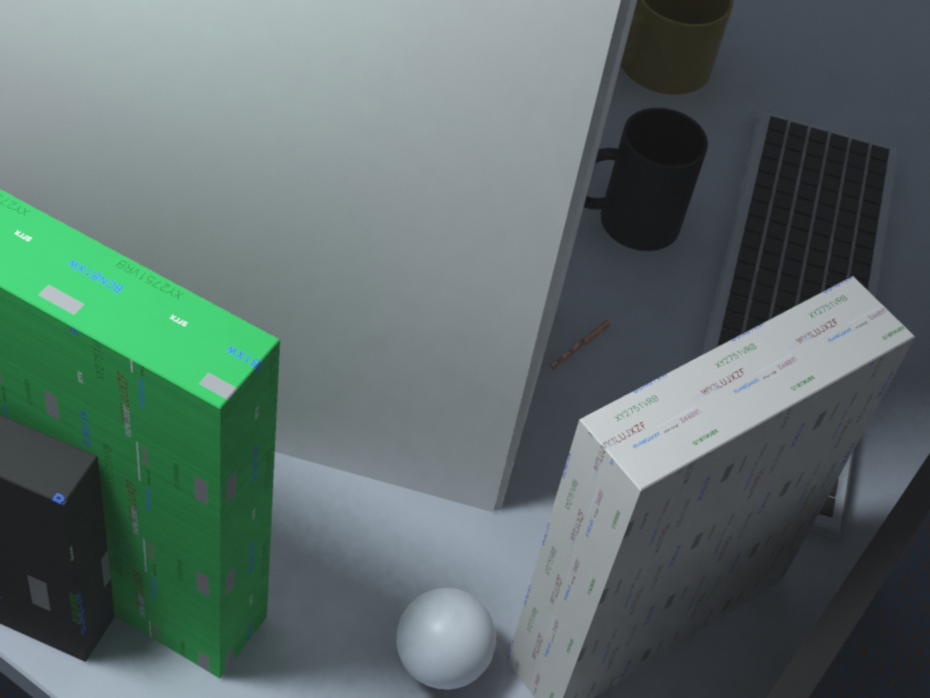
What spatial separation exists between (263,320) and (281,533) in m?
0.168

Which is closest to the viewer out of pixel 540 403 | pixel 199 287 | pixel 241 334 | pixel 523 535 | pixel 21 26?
pixel 241 334

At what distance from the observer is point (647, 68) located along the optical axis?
4.802 feet

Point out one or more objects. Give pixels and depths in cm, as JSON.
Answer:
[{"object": "ball", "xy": [446, 638], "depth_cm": 103.0}, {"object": "box", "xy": [699, 490], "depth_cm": 90.6}]

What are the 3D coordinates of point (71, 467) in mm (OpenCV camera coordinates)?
(-228, 69, 922)

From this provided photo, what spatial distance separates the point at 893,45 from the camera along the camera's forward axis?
1.562 metres

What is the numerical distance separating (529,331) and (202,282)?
0.221m

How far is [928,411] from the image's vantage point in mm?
1279

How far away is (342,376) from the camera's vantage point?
108.9cm

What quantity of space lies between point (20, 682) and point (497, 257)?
433 millimetres

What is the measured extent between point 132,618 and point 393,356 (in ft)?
0.816

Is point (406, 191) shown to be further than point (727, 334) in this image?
No

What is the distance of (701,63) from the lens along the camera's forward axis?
1.456 meters

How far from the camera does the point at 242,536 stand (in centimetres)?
96.0

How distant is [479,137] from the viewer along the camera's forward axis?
89.2 cm

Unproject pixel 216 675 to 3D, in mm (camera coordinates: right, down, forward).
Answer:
(-166, 218, 1060)

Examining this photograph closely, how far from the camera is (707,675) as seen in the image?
1.107 meters

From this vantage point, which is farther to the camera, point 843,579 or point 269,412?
point 843,579
